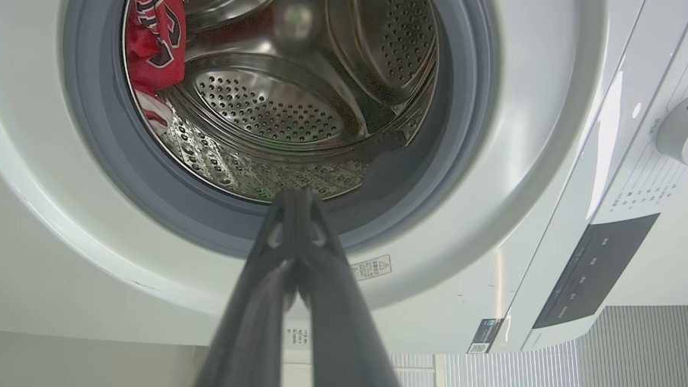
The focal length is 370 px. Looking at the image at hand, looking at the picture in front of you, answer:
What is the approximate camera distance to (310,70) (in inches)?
26.55

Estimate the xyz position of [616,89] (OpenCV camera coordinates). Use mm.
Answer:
(205, -79, 297)

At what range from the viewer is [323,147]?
2.484 ft

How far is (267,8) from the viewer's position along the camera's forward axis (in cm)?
59.9

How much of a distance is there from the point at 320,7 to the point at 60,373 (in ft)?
2.858

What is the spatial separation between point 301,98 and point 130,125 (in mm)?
396

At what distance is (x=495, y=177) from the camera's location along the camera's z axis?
353 millimetres

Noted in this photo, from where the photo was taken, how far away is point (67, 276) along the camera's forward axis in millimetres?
380

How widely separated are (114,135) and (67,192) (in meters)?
0.088

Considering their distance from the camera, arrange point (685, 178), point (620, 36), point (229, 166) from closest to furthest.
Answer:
point (620, 36)
point (685, 178)
point (229, 166)

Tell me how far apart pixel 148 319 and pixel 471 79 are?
0.421 m

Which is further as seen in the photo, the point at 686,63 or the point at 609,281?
the point at 609,281

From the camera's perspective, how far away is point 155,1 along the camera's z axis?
362 millimetres

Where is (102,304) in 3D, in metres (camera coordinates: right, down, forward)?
(-0.277, 0.129, 0.406)

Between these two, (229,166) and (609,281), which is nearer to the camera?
(609,281)

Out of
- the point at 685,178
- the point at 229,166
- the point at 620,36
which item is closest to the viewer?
the point at 620,36

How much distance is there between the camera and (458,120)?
318 mm

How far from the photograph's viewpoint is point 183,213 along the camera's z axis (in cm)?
36.5

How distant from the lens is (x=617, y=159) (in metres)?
0.335

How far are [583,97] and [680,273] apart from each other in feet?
1.000

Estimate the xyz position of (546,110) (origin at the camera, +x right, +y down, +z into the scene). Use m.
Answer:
(0.162, -0.067, 0.315)

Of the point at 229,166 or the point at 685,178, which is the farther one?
the point at 229,166

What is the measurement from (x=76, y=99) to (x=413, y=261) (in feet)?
1.160
